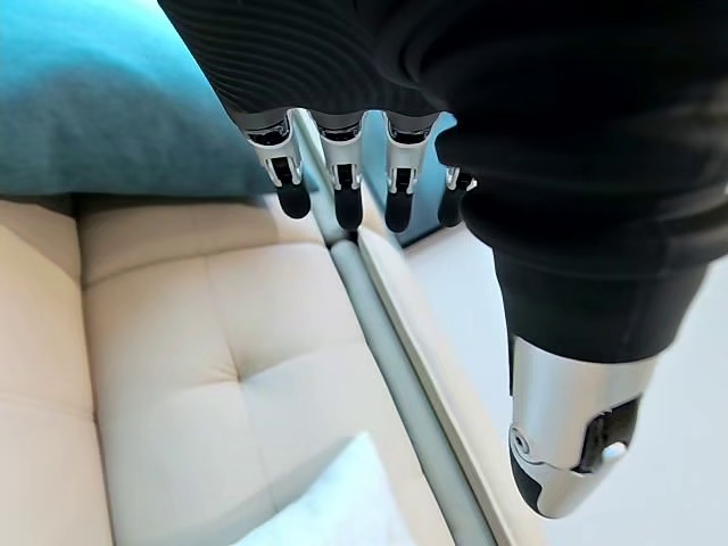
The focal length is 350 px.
- depth of point x=315, y=240: 27 in
- point x=191, y=115 z distance from camera: 17 in
- lens-to-point x=373, y=65 distance: 3 in
- point x=155, y=71 distance to camera: 16 in
- distance point x=191, y=115 to point x=315, y=240: 11 in
- spatial distance point x=413, y=523 to point x=60, y=271: 22 in
- point x=413, y=523 distance to camera: 17 in
